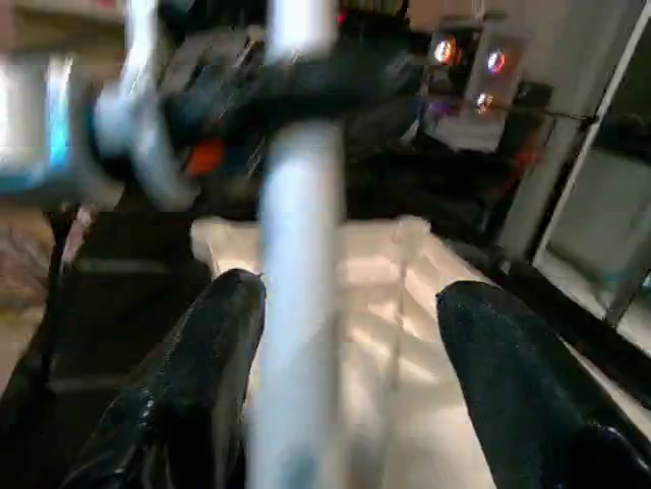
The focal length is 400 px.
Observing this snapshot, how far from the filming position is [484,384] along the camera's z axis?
8.2 cm

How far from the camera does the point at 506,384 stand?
0.076 meters

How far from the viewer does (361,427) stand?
33.4 cm

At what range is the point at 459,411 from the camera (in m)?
0.364

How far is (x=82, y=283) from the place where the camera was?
46.5 cm

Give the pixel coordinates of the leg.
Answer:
(296, 255)

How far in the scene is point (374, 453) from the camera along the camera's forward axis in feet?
1.027
